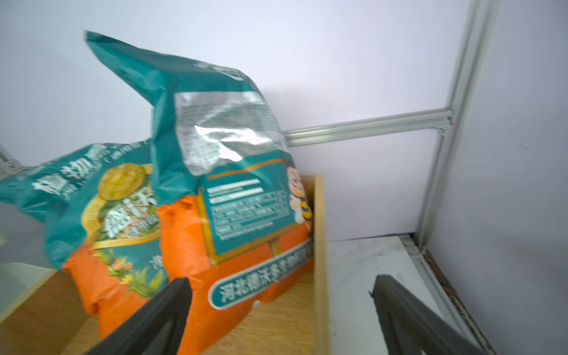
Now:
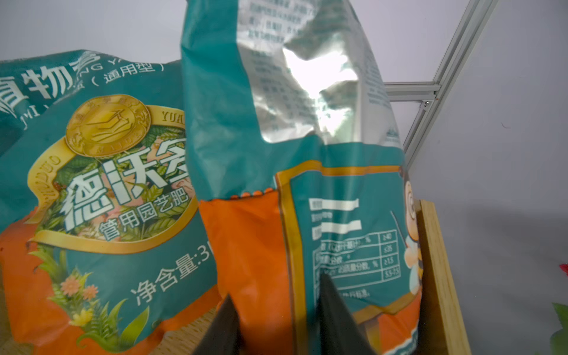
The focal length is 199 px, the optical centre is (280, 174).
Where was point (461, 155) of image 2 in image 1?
[489, 180]
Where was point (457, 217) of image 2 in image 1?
[500, 251]
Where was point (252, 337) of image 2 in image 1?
moved
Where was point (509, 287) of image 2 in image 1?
out of view
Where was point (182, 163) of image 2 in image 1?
hidden
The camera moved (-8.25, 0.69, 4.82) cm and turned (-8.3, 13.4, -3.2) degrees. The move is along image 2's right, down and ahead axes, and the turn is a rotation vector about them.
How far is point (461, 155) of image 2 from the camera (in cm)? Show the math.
Same point in image 1: (489, 180)
Lens distortion: small
Corrected for the turn = (489, 180) rotated by (8.3, -13.4, 3.2) degrees = (410, 161)
Parallax in x = 410 − 461 = -51 px
Pixels from centre = 410 − 280 = 130 px
Depth = (focal length × move right − pixels from centre × move ahead) / parallax = (199 × (-8.25) − 130 × 4.82) / (-51) = (-1641.75 − 626.6) / (-51) = -2268.35 / (-51) = 44.5 cm
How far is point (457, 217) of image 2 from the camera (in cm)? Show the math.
Same point in image 1: (500, 251)
Lens distortion: small
Corrected for the turn = (500, 251) rotated by (8.3, -13.4, 3.2) degrees = (408, 217)
Parallax in x = 408 − 457 = -49 px
Pixels from centre = 408 − 280 = 128 px
Depth = (focal length × move right − pixels from centre × move ahead) / parallax = (199 × (-8.25) − 128 × 4.82) / (-49) = (-1641.75 − 616.96) / (-49) = -2258.71 / (-49) = 46.1 cm
